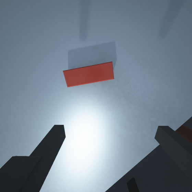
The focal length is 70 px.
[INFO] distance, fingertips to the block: 9.5 cm
